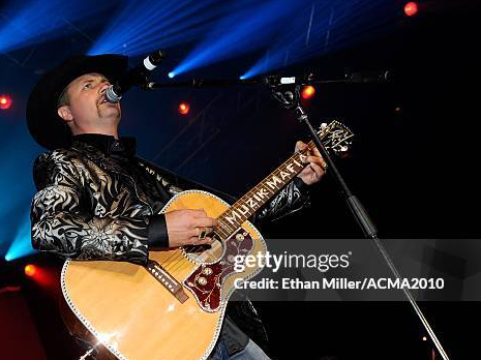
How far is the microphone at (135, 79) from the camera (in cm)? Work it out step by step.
Opposite edges: (106, 100), (165, 54)
True size across the view ≈ 34.6 cm
Size in the image = √((165 - 106)² + (100 - 54)²) = 75 px
Focal length ≈ 530 px
Distance from the camera = focal length × true size / size in the image = 530 × 34.6 / 75 = 244.5 cm
